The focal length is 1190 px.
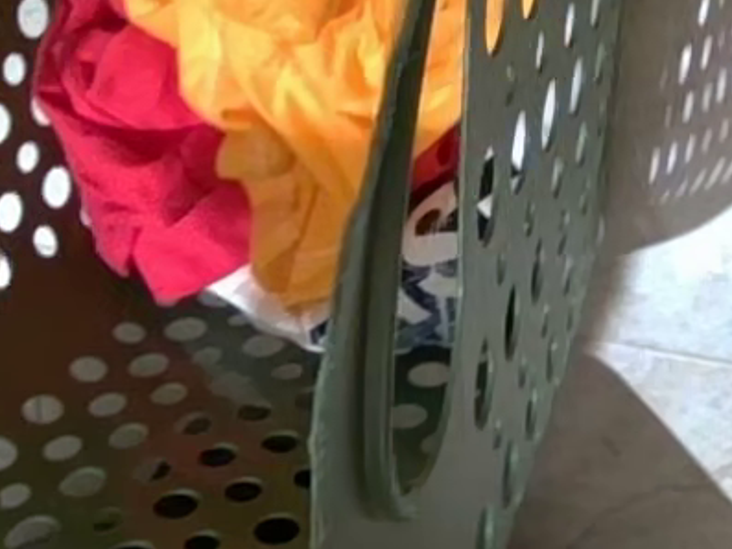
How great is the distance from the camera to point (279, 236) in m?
0.458

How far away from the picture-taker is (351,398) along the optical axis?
16.2 cm

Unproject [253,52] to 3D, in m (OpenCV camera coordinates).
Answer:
(-0.040, -0.077, 0.414)

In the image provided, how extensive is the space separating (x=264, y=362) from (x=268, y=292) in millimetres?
42

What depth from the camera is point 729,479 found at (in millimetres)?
541

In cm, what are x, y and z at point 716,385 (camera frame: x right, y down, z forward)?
(15.3, 4.9, 52.7)

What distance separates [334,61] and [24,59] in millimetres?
145

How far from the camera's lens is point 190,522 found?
40.5 centimetres

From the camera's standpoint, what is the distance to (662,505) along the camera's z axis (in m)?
0.558

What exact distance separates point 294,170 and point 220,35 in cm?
5.9

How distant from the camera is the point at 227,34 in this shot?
0.413 metres

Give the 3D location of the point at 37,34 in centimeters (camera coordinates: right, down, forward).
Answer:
(-13.3, -9.7, 48.0)

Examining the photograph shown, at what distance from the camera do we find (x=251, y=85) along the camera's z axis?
423 millimetres

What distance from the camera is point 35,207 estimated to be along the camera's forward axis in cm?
49.5

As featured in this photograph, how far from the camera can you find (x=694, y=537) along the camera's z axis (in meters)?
0.558
